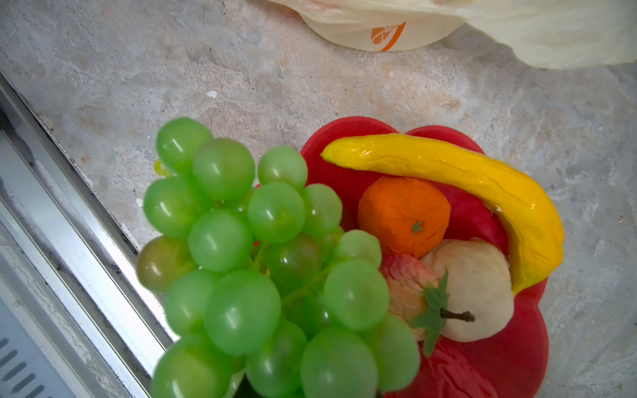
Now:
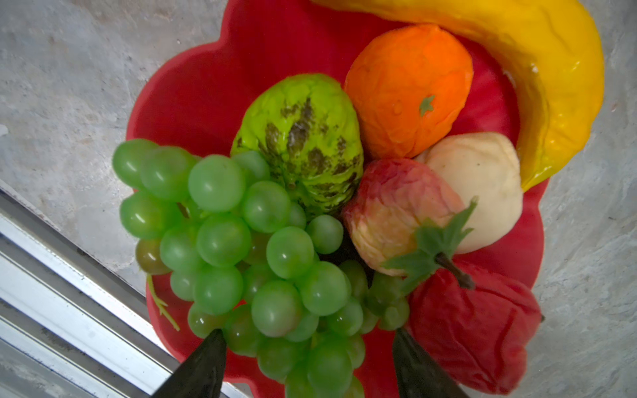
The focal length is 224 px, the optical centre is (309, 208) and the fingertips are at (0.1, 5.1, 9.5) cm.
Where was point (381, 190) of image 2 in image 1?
[390, 271]
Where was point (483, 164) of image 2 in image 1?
[478, 271]
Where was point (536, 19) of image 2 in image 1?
[489, 184]
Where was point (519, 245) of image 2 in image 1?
[525, 340]
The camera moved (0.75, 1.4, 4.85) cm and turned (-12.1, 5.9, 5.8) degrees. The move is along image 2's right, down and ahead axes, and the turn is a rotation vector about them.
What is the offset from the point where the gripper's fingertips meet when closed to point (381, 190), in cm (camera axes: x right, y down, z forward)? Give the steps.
In image 1: (390, 271)
Lens distortion: small, but non-square pixels can throw off triangulation
Estimated depth ~ 9.9 cm
Right of the camera = (x - centre x) * depth / focal length = (381 - 309) * 9.9 / 224 = 3.2 cm
Down from the camera = (y - centre y) * depth / focal length = (190 - 208) * 9.9 / 224 = -0.8 cm
Offset = (right, down, depth) - fingertips = (3.2, -0.8, 9.9) - (0.1, 5.1, 9.5) = (3.1, -5.9, 0.4) cm
Would the fingertips close on that exact spot? no
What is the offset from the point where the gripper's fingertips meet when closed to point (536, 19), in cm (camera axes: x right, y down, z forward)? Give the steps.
In image 1: (489, 184)
Lens distortion: small, but non-square pixels can throw off triangulation
Estimated depth ~ 9.7 cm
Right of the camera ~ 9.9 cm
Down from the camera ~ -7.7 cm
Offset = (right, down, depth) - fingertips = (9.9, -7.7, 9.7) - (0.1, 5.1, 9.5) = (9.8, -12.8, 0.2) cm
Would the fingertips close on that exact spot? no
